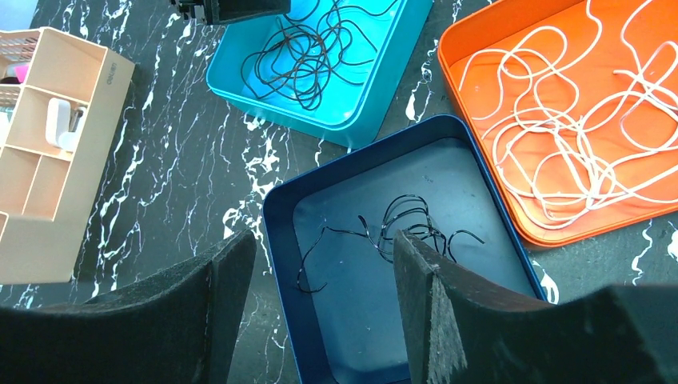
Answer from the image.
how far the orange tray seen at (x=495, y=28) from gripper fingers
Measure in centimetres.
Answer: 25.3 cm
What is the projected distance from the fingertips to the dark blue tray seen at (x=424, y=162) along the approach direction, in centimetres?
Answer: 14.1 cm
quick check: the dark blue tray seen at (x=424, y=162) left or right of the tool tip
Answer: right
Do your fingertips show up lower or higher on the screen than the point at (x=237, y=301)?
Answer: higher
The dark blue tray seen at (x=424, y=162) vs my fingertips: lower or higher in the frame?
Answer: higher
